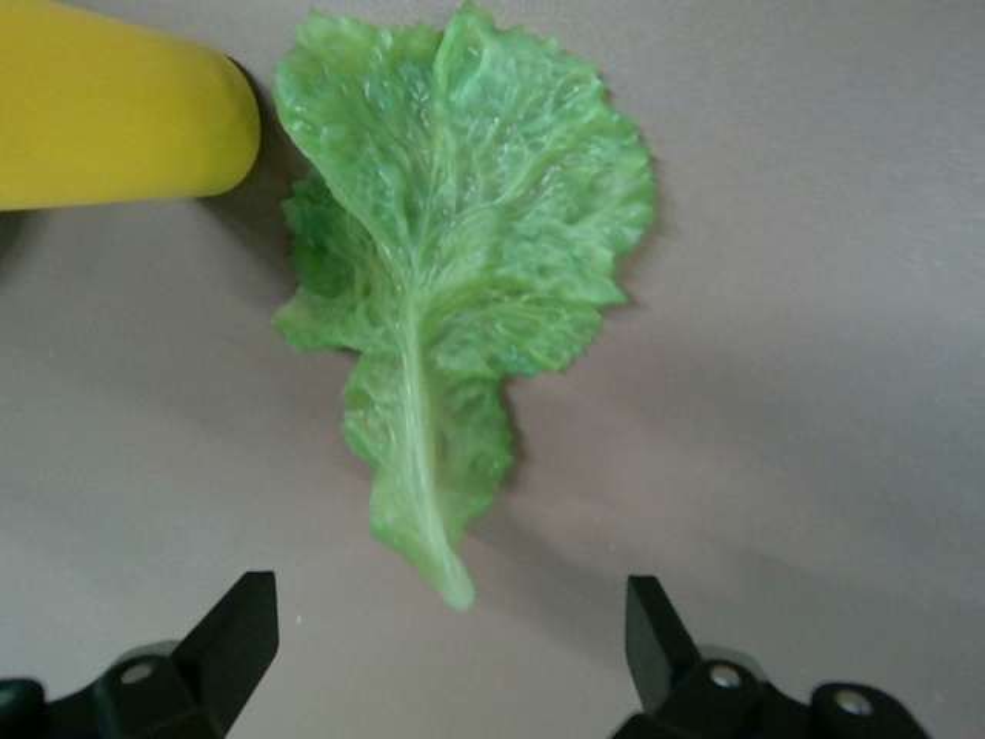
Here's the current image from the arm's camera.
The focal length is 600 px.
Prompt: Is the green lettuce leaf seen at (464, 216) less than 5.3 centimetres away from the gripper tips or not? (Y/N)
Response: N

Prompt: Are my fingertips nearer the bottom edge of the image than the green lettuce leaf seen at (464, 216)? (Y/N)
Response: Y.

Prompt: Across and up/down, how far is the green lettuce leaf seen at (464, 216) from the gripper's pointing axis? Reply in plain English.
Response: Aligning the claw with the green lettuce leaf seen at (464, 216) in gripper coordinates takes 0.2 centimetres right and 10.3 centimetres up.

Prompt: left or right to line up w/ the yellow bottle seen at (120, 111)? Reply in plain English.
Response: To grasp the yellow bottle seen at (120, 111), the jaws have to slide left.

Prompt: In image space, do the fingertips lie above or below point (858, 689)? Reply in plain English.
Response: The fingertips appear above point (858, 689) in the 2D image.

